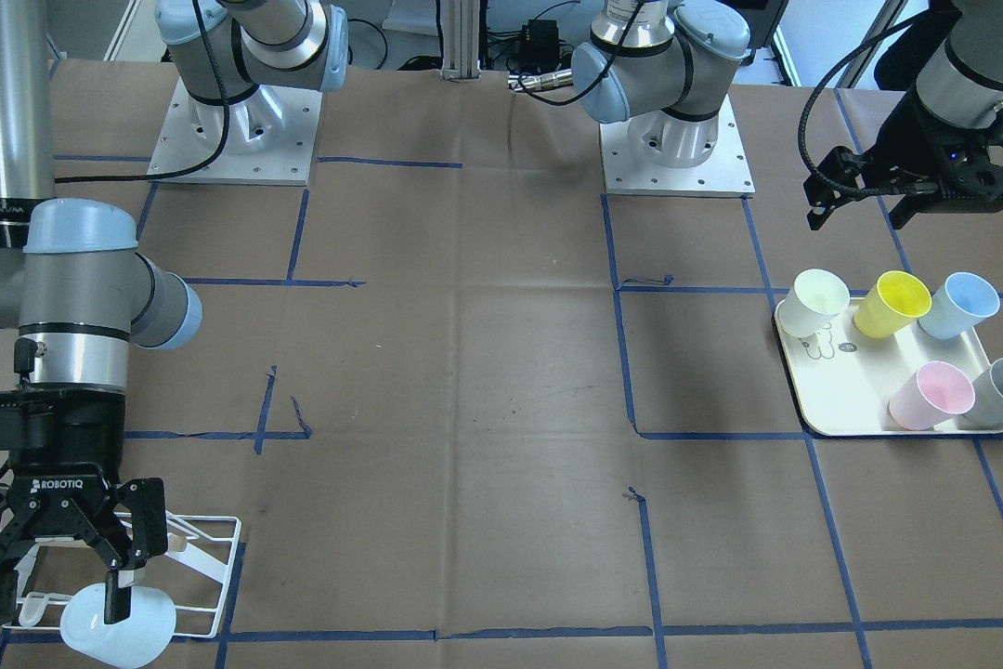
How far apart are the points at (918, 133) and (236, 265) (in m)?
0.87
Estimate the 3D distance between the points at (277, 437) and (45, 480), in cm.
35.5
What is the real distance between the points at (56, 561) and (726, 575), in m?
0.79
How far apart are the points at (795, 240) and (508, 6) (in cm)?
176.1
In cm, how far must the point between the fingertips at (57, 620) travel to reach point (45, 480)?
10.4
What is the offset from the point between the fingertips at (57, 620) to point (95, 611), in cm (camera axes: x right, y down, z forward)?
-3.4, 3.5, 9.8
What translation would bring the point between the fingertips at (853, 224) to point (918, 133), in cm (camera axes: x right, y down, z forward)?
-2.5, -5.0, -14.8
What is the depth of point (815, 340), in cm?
94.8
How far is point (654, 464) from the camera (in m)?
0.85
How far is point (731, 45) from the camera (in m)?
0.92
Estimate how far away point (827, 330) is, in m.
0.96
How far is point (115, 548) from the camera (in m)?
0.48
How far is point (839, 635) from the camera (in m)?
0.75
